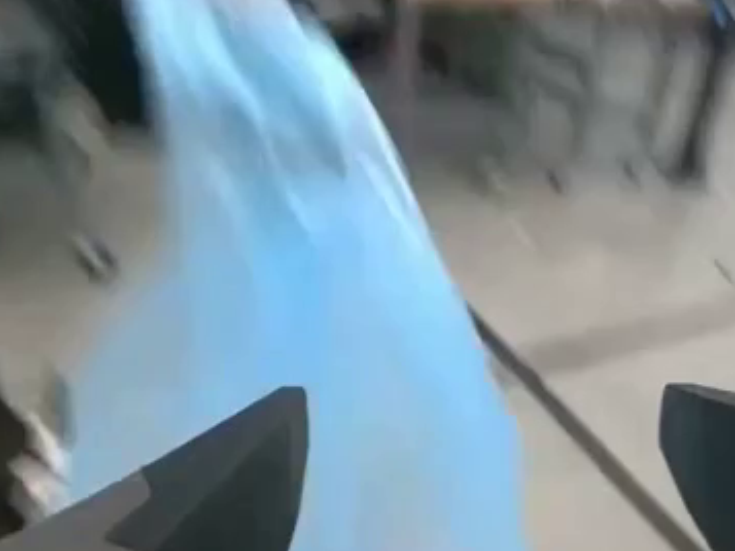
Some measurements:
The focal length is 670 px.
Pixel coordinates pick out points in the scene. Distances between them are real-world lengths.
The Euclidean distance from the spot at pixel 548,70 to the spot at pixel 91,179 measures 239.6 cm.
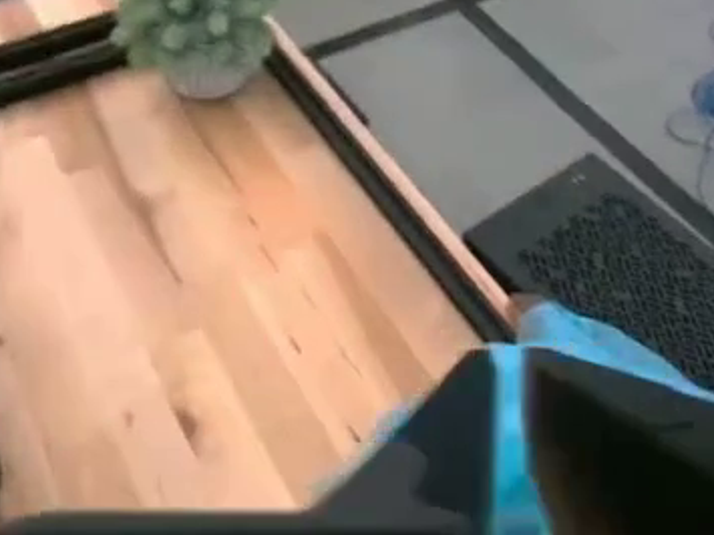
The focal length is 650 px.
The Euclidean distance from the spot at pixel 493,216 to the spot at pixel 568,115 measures 108.5 cm.
